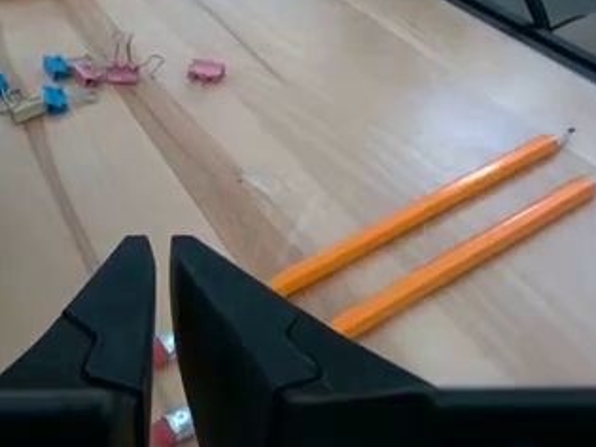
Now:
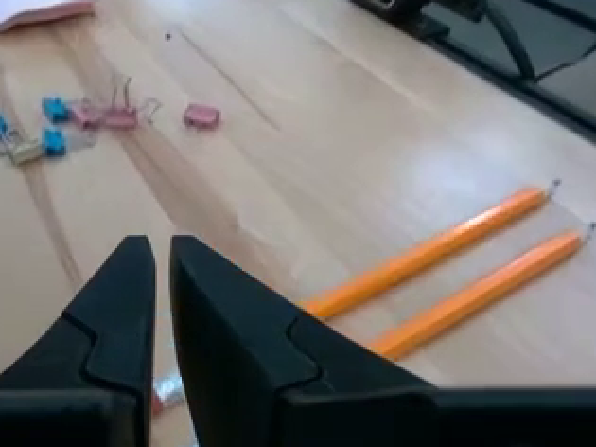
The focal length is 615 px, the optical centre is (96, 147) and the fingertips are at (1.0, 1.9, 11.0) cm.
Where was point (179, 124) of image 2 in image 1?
[183, 79]
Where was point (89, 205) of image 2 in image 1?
[92, 161]
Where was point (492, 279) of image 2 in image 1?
[505, 227]
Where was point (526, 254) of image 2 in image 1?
[539, 202]
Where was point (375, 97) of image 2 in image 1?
[384, 48]
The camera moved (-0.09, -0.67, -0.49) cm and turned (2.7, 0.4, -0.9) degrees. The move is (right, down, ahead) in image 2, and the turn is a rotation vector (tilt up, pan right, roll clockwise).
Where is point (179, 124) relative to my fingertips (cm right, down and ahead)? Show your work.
In image 1: (183, 79)
Lens distortion: small
Without the rotation = (183, 79) rotated by (-2.7, -0.4, 0.9) degrees = (179, 110)
Shift in y = 110 − 124 = -14 px
Pixels from centre = 110 − 147 = -37 px
Depth = (focal length × move down − pixels from centre × move ahead) ÷ shift = (615 × (-0.67) − (-37) × (-0.49)) ÷ (-14) = (-412.05 − 18.13) ÷ (-14) = -430.18 ÷ (-14) = 30.7 cm
Right of the camera = (x − centre x) × depth ÷ focal length = (179 − 96) × 30.7 ÷ 615 = 4.1 cm
Down from the camera = (y − centre y) × depth ÷ focal length = (124 − 147) × 30.7 ÷ 615 = -1.1 cm
Offset = (right, down, depth) − fingertips = (4.1, -1.1, 30.7) − (1.0, 1.9, 11.0) = (3.1, -3.0, 19.7) cm
Would the fingertips close on that exact spot? no
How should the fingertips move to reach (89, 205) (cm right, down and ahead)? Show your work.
In image 1: (92, 161)
Lens distortion: small
Without the rotation = (92, 161) rotated by (-2.7, -0.4, 0.9) degrees = (87, 190)
Shift in y = 190 − 205 = -15 px
Pixels from centre = 190 − 147 = 43 px
Depth = (focal length × move down − pixels from centre × move ahead) ÷ shift = (615 × (-0.67) − 43 × (-0.49)) ÷ (-15) = (-412.05 − (-21.07)) ÷ (-15) = -390.98 ÷ (-15) = 26.1 cm
Right of the camera = (x − centre x) × depth ÷ focal length = (89 − 96) × 26.1 ÷ 615 = -0.3 cm
Down from the camera = (y − centre y) × depth ÷ focal length = (205 − 147) × 26.1 ÷ 615 = 2.5 cm
Offset = (right, down, depth) − fingertips = (-0.3, 2.5, 26.1) − (1.0, 1.9, 11.0) = (-1.3, 0.6, 15.1) cm
Would the fingertips close on that exact spot? no
